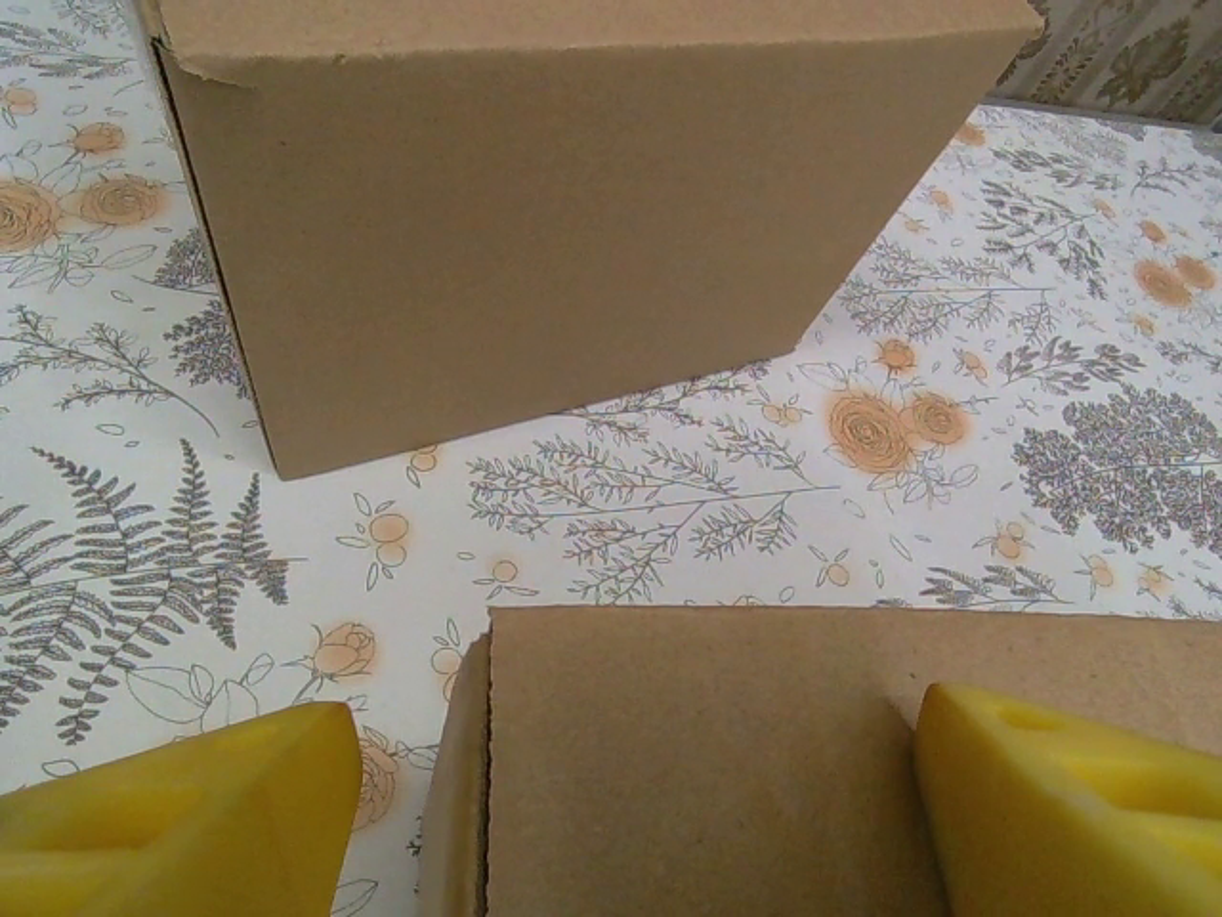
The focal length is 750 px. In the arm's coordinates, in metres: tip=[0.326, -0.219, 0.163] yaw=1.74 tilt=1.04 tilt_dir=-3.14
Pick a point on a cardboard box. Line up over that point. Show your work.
Cardboard box: pixel (673, 763)
Going straight down, the gripper lands at: (631, 732)
Gap right in the picture ≈ 0.002 m
Gap up in the picture ≈ -0.004 m
Picture right, in the arm's axes = (cos(yaw), sin(yaw)) = (cos(1.74), sin(1.74)) = (-0.168, 0.986)
Picture up, in the arm's axes = (-sin(yaw), cos(yaw)) = (-0.986, -0.168)
Move = gap right × picture right + gap up × picture up = 0.002 × (-0.168, 0.986) + (-0.004) × (-0.986, -0.168) = (0.004, 0.003) m
New position = tip + move = (0.326, -0.219) + (0.004, 0.003) = (0.330, -0.216) m
Distance to move = √(0.004² + 0.003²) = 0.005 m
Lined up already (within 0.02 m)? 0.005 < 0.02, so yes
